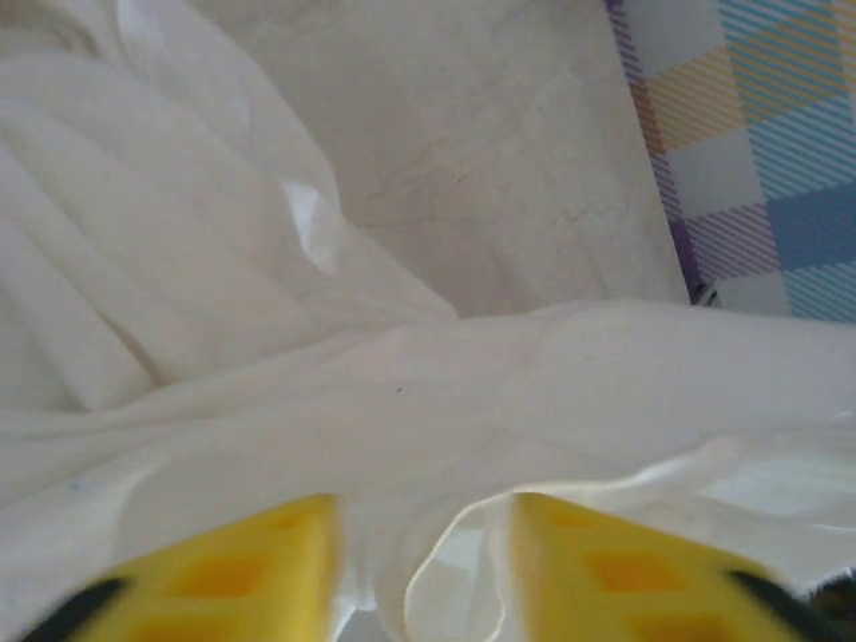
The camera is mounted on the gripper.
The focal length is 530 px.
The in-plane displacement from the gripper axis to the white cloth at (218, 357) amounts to 7.2 cm left and 2.0 cm down.
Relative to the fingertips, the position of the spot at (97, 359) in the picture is higher.
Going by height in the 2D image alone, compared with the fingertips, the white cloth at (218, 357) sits higher.
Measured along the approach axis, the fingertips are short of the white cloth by 9.3 cm.
